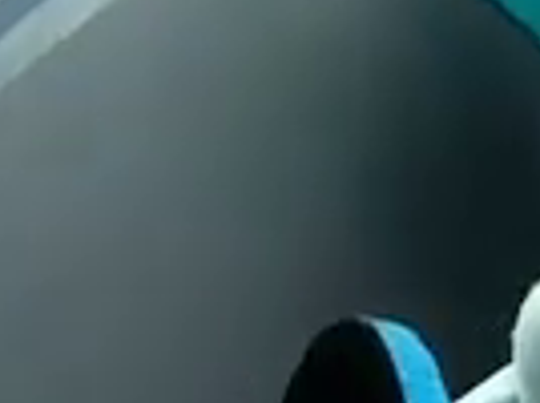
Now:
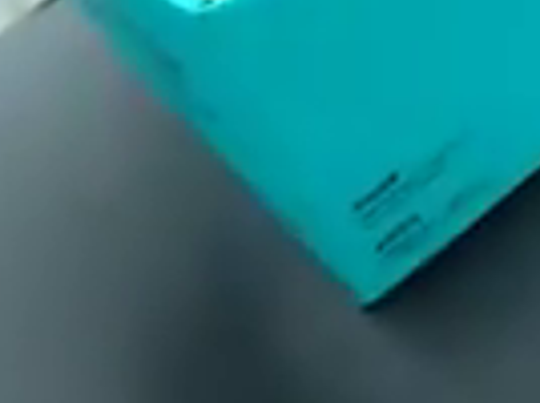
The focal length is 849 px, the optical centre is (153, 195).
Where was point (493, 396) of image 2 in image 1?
out of view
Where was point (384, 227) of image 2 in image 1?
out of view
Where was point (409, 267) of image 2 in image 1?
out of view
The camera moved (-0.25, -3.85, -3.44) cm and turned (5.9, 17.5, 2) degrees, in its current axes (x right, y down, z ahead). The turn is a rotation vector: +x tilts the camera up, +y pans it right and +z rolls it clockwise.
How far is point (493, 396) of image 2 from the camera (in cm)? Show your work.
Same point in image 1: out of view, so can't triangulate
Depth ≈ 25.4 cm
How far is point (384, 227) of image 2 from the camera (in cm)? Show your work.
Same point in image 1: out of view, so can't triangulate
Depth ≈ 28.8 cm
